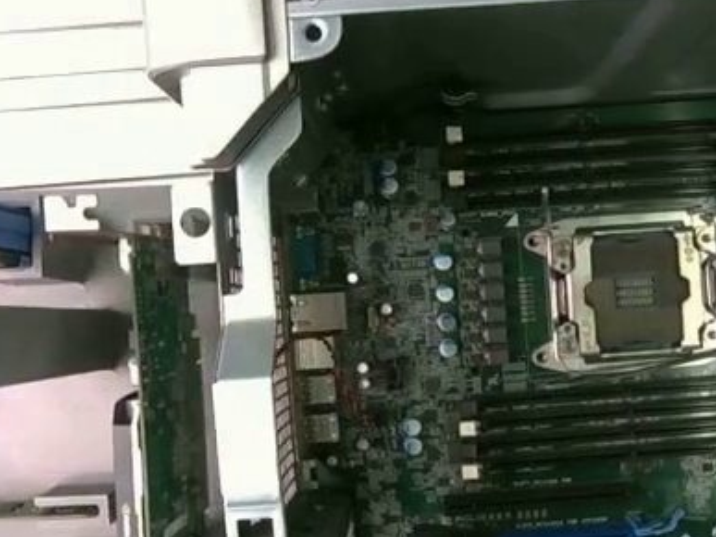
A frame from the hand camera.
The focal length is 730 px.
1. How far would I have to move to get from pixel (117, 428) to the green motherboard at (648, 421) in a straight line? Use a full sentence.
Measured point to point, pixel (117, 428) and the green motherboard at (648, 421) are 24 centimetres apart.
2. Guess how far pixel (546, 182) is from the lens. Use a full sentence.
The distance from the camera to pixel (546, 182) comes out to 35 centimetres.
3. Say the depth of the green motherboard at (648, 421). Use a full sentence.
The range from the camera to the green motherboard at (648, 421) is 34 centimetres.
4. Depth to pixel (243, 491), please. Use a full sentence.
The camera sees pixel (243, 491) at a depth of 20 centimetres.
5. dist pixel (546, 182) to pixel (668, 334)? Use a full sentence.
Between pixel (546, 182) and pixel (668, 334), the distance is 9 centimetres.
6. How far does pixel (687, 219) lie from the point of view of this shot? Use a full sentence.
The distance from the camera to pixel (687, 219) is 34 centimetres.
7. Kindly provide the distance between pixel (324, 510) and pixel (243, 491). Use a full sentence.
Between pixel (324, 510) and pixel (243, 491), the distance is 12 centimetres.
